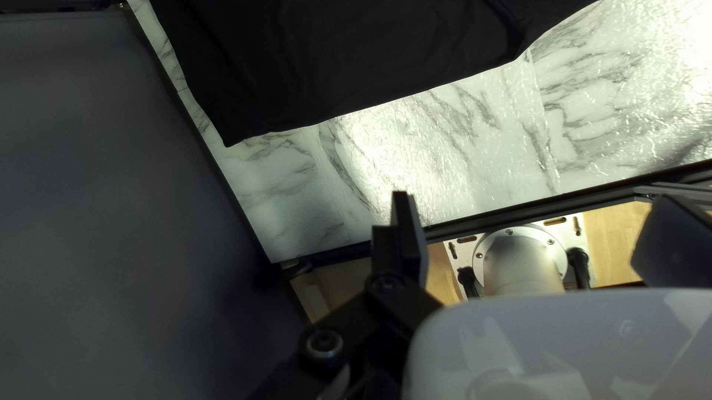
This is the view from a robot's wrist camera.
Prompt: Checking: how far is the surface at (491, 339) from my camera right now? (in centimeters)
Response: 7 centimetres

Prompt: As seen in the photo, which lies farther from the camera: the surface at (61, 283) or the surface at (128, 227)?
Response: The surface at (128, 227)

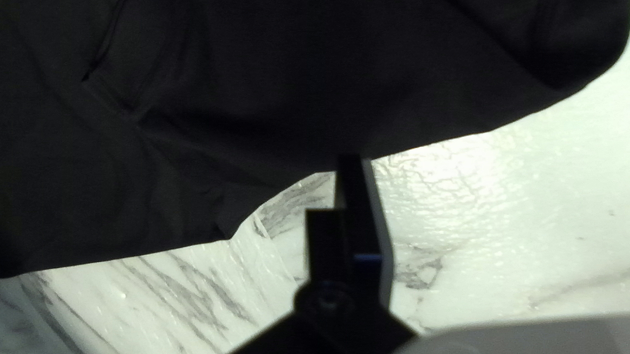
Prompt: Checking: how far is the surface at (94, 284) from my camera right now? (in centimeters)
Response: 50 centimetres

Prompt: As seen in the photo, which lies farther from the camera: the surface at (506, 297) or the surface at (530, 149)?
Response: The surface at (506, 297)

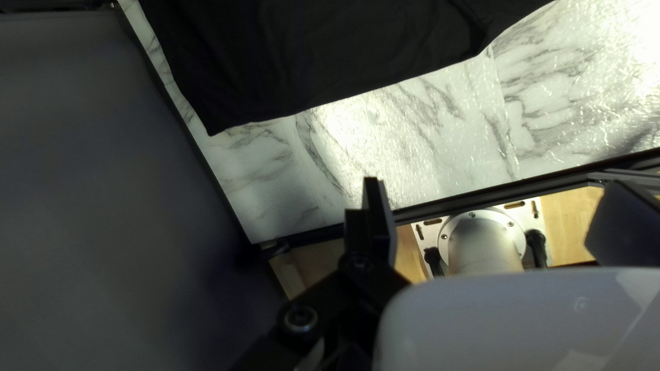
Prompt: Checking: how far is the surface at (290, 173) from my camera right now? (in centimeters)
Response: 61 centimetres

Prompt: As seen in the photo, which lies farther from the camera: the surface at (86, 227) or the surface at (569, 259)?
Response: The surface at (569, 259)

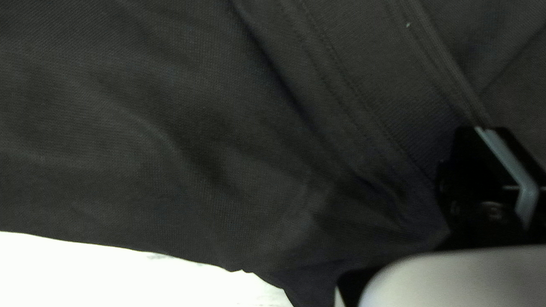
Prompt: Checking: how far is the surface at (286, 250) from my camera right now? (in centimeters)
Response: 20 centimetres

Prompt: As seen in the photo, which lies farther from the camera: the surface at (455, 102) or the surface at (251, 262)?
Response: The surface at (251, 262)

